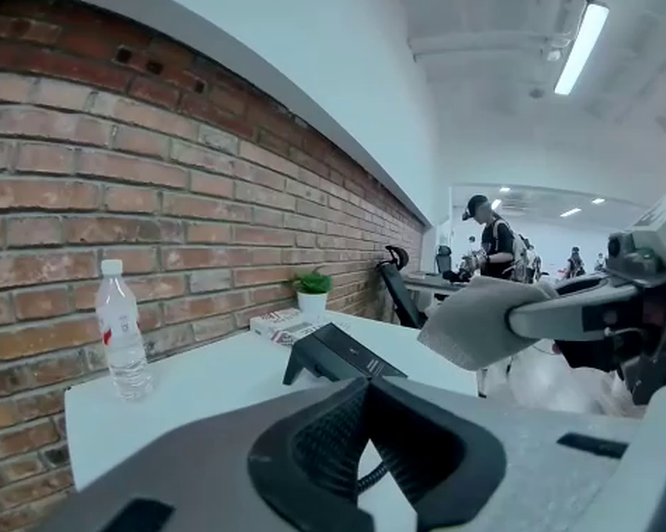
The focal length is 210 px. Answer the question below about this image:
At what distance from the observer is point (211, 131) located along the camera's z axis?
1.482 ft

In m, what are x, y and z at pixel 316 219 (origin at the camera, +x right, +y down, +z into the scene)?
(-0.066, -0.185, 0.844)

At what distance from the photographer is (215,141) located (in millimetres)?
467

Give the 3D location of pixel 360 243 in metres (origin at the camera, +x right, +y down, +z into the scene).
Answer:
(0.154, -0.129, 1.195)

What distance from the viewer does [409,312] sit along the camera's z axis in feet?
3.830

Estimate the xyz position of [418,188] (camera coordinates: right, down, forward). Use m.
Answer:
(0.725, -0.685, 1.701)

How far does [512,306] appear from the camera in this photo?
0.140 m

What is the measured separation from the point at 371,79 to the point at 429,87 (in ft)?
6.645

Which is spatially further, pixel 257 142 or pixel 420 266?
pixel 420 266

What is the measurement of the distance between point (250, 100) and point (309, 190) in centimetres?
36.3

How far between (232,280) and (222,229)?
5.32 inches

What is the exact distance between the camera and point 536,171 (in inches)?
76.52

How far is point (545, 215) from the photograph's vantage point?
3084mm

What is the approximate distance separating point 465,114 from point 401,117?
2.156 metres

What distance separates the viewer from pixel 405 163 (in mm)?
1321

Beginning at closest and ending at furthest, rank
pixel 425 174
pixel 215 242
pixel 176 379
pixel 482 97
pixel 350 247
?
pixel 176 379
pixel 215 242
pixel 350 247
pixel 425 174
pixel 482 97

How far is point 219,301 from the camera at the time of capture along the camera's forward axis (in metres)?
0.528

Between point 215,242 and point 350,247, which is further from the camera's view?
point 350,247

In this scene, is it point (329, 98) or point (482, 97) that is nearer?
point (329, 98)

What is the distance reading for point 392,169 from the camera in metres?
1.127

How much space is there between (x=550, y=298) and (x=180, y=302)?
0.619m

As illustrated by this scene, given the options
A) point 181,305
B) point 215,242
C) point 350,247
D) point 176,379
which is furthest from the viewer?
point 350,247

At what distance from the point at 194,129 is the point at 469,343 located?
0.647m
